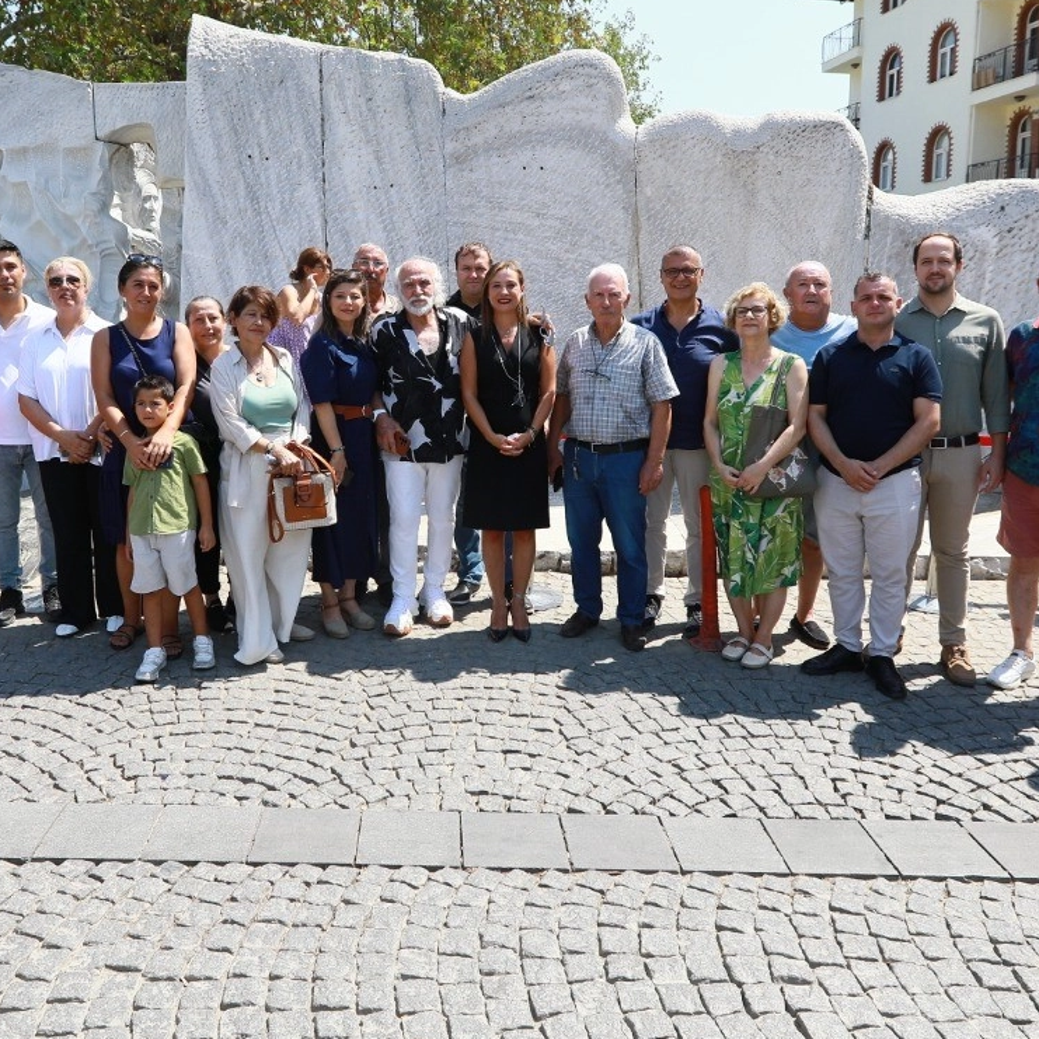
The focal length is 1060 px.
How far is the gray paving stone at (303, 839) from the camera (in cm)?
313.9
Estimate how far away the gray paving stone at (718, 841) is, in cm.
309.6
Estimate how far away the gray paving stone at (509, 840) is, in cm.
311.3
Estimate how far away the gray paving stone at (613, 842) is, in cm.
311.1
